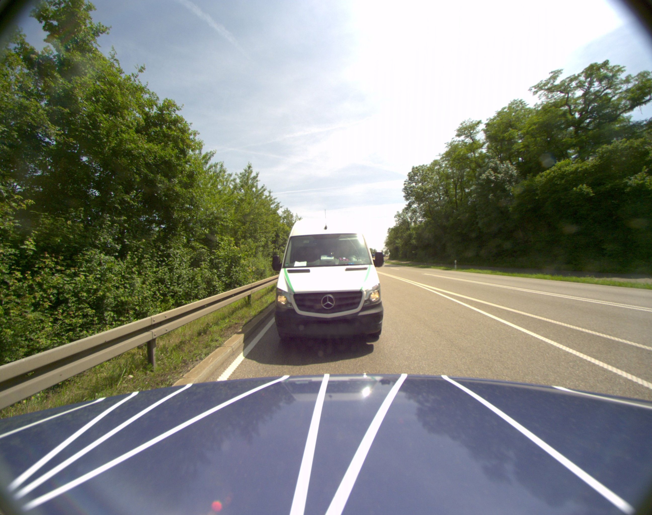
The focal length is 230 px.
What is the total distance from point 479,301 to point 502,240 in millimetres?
25159

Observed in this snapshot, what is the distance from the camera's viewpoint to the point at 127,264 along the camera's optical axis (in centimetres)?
635

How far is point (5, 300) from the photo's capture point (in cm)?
339

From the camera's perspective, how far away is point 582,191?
1653cm

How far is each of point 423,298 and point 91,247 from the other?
9716 millimetres

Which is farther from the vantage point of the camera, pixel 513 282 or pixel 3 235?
pixel 513 282

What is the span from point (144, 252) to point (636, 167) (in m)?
30.4

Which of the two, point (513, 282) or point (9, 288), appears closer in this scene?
point (9, 288)

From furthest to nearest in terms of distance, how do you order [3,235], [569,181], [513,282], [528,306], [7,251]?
1. [569,181]
2. [513,282]
3. [528,306]
4. [7,251]
5. [3,235]

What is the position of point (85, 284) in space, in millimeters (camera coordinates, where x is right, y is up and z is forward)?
(-4557, -468, 4323)

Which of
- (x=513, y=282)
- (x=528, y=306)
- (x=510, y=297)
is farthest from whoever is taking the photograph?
(x=513, y=282)

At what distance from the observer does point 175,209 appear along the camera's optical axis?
7602mm

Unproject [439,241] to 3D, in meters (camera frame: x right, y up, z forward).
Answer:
(21.71, 3.63, 44.42)

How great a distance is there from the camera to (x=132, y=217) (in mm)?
6314

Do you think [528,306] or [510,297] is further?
[510,297]

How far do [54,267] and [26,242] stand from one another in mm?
600

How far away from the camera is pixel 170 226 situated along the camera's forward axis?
290 inches

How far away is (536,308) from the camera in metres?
6.77

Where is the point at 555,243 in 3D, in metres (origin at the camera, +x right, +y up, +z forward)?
(20.86, 1.54, 20.94)

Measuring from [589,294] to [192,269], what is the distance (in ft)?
50.4

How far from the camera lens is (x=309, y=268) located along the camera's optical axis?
552 cm

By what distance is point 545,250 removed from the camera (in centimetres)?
2368

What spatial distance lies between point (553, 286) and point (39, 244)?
17229mm
